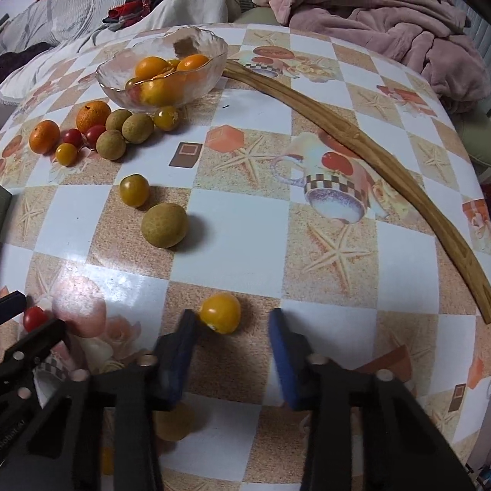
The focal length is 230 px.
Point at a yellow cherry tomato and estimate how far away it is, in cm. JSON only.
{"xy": [220, 312], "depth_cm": 11.1}
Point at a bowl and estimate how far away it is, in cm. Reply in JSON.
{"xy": [161, 71], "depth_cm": 16.9}
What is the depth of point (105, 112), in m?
0.161
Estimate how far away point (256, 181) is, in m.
0.152
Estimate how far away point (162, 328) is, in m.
0.128
